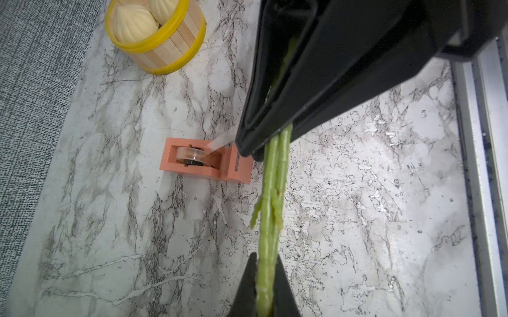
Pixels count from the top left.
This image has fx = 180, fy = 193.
<question>offset fingertips→the long green bouquet stems at [272, 178], gripper frame, all three axes</question>
<answer>It's 0.005 m to the right, 0.047 m up and 0.003 m forward.</answer>
<question>Would moving the gripper 0.095 m in its pointing direction leave it still before the salmon-orange tape dispenser at [204, 171]? Answer yes or no.</question>
<answer>Yes</answer>
<question>What side-to-side motion aligns the claw with the salmon-orange tape dispenser at [204, 171]?</question>
<answer>0.068 m to the left, roughly.</answer>
